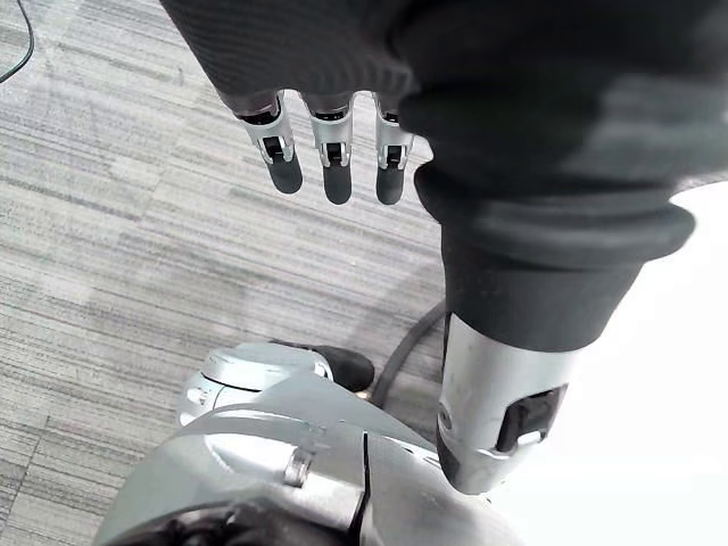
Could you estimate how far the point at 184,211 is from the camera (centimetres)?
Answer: 59.1
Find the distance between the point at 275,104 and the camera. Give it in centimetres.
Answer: 13.3
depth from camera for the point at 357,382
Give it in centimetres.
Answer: 55.8
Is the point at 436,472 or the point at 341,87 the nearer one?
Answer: point at 341,87
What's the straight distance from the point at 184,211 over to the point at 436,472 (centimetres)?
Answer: 60.9
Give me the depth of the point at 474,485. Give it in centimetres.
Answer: 9.5
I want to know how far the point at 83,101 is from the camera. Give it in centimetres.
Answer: 60.5
